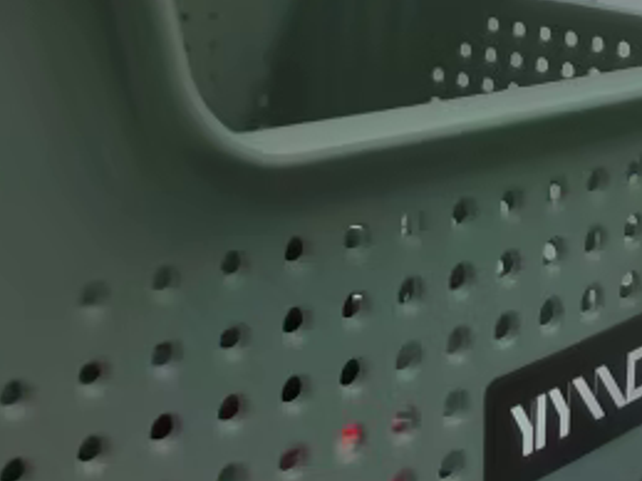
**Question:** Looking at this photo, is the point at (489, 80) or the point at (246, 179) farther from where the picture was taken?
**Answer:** the point at (489, 80)

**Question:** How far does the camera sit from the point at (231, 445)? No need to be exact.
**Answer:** 20 cm

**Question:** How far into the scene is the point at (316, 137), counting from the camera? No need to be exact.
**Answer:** 19 cm

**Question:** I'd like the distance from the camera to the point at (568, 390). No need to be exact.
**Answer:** 25 cm

